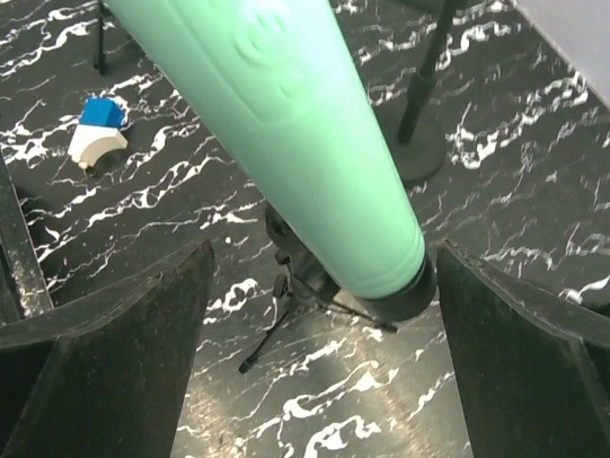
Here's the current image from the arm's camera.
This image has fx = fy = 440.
Along the approach vector, what's the offset from the TCP to the round-based stand at (418, 159)?
0.289 m
Which way, and how far, should the hand shift sideways to be centered on the round-based stand at (418, 159)?
0.109 m to the right
